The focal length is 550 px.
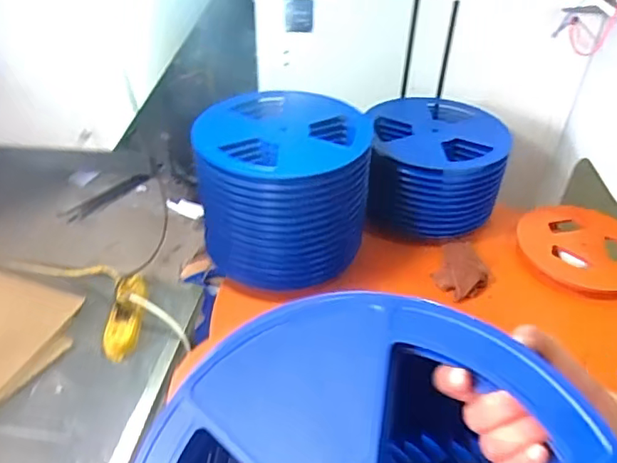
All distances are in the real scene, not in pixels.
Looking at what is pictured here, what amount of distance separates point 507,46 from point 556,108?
205mm

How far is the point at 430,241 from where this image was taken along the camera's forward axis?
1.184 metres

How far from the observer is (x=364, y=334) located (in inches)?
14.63

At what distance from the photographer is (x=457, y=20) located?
125.3cm

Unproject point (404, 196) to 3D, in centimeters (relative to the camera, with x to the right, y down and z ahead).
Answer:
(19.6, -7.2, 112.3)

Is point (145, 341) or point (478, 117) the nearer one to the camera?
point (145, 341)

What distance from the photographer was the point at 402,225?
115.9cm

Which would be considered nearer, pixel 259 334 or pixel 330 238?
pixel 259 334

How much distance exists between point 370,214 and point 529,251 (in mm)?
342

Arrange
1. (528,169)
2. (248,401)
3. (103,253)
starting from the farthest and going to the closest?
(103,253) > (528,169) > (248,401)

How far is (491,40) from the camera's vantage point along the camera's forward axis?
1.299 meters

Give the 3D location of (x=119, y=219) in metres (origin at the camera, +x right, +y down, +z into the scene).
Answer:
(-0.678, -0.042, 1.964)

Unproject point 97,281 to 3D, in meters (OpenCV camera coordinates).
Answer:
(-0.433, 0.103, 1.124)

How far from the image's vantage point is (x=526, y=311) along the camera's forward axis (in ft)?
3.515

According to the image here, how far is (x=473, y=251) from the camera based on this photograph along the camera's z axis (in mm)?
1180

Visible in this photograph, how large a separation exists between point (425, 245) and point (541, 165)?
47.6 centimetres

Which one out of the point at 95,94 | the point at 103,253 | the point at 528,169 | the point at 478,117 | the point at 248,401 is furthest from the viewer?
the point at 103,253

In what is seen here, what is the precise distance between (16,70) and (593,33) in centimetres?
126.5

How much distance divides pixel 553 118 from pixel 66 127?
1129mm

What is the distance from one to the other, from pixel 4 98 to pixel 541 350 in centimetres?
86.0

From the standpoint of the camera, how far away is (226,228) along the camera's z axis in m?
0.984

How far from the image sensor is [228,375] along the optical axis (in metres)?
0.392

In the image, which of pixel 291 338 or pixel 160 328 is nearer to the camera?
pixel 291 338
